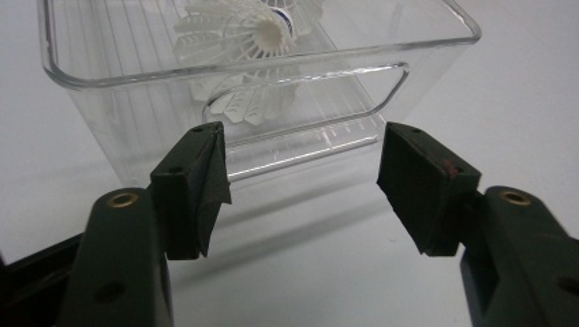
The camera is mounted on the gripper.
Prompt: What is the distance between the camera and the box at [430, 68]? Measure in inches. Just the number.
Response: 5.1

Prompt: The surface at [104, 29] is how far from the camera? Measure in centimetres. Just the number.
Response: 18.1

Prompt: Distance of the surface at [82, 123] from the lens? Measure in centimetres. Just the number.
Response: 14.8

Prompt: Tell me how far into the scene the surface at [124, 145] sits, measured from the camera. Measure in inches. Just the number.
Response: 3.8

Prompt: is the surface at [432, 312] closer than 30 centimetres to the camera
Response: Yes

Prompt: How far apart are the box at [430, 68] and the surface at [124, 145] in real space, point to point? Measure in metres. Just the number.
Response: 0.127

